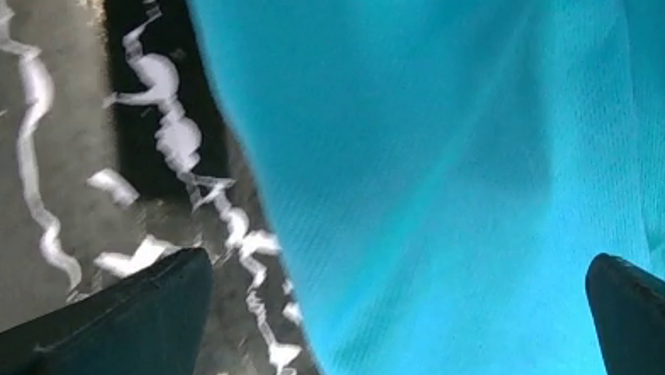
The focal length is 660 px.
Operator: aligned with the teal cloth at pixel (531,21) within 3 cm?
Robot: no
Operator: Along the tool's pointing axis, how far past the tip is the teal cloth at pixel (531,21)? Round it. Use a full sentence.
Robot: Along where the gripper points, the separation between its tips and the teal cloth at pixel (531,21) is 4 cm.
